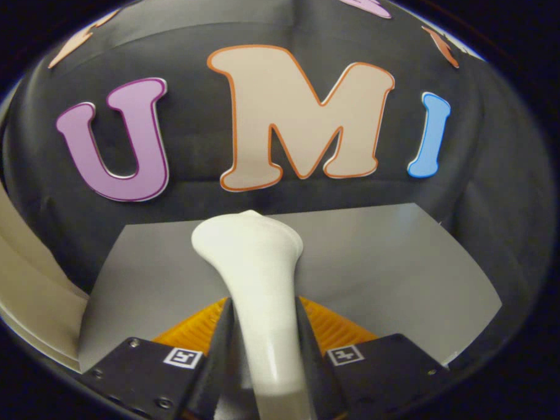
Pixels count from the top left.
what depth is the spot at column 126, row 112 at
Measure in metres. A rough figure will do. 0.23 m.
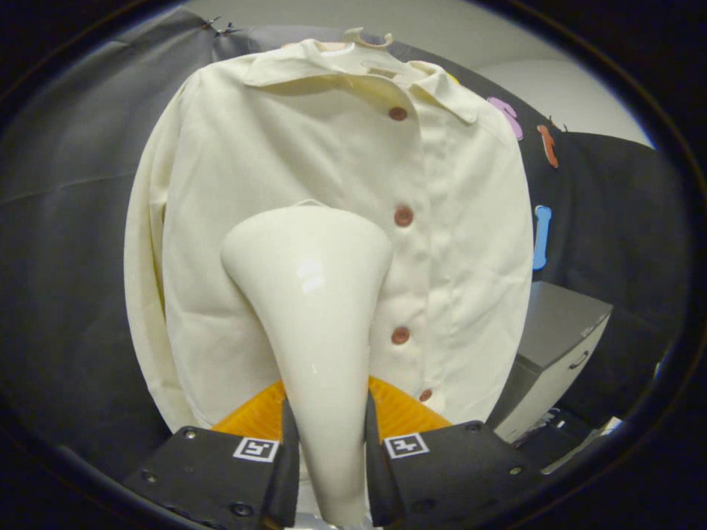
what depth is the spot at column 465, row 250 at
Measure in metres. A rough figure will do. 0.20 m.
